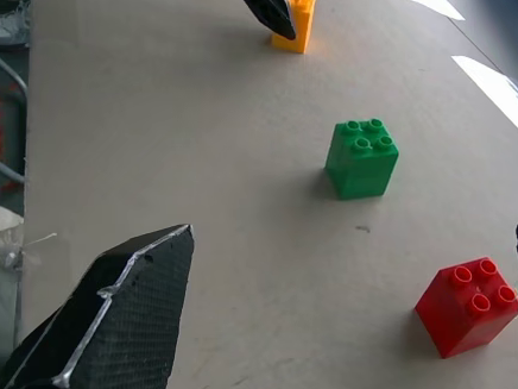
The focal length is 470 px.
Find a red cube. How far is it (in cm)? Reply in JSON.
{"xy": [468, 303], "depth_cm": 21.1}
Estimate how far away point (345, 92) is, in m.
0.370
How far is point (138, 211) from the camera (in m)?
0.254
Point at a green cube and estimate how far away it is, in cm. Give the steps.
Location: (362, 156)
Edges: (358, 122), (365, 196)
Size in the image = √((365 − 358)² + (196 − 122)²) = 74 px
Real size ≈ 4.6 cm
Distance = focal length × real size ÷ size in the image = 470 × 4.6 ÷ 74 = 29.2 cm
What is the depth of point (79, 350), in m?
0.060
